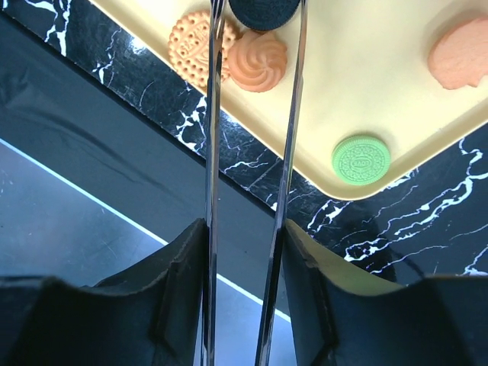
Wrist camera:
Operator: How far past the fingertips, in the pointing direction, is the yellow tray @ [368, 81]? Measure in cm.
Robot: 11.1 centimeters
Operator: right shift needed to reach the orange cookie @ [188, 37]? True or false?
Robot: False
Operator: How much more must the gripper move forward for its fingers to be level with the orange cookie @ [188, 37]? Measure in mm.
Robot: 124 millimeters
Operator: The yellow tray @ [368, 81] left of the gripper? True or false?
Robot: False
